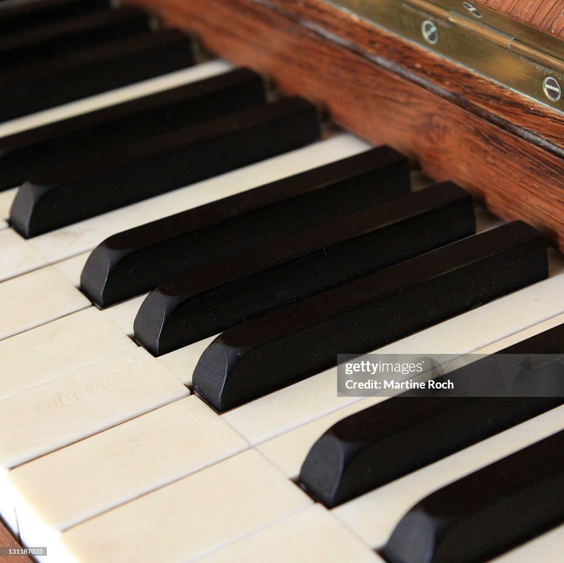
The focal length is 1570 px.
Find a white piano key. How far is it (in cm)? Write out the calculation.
Location: (191, 195)
Edge pixels: (33, 246), (363, 142)
Apparent size = √((363 - 33)² + (246 - 142)²) = 346 px
True size ≈ 8.2 cm
Depth = focal length × true size / apparent size = 1570 × 8.2 / 346 = 37.2 cm
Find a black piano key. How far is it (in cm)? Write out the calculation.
Location: (367, 314)
Edge pixels: (195, 384), (544, 241)
Apparent size = √((544 - 195)² + (384 - 241)²) = 377 px
True size ≈ 7.6 cm
Depth = focal length × true size / apparent size = 1570 × 7.6 / 377 = 31.6 cm
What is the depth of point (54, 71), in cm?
42.3
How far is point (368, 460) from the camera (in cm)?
27.9
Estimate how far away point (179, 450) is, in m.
0.292
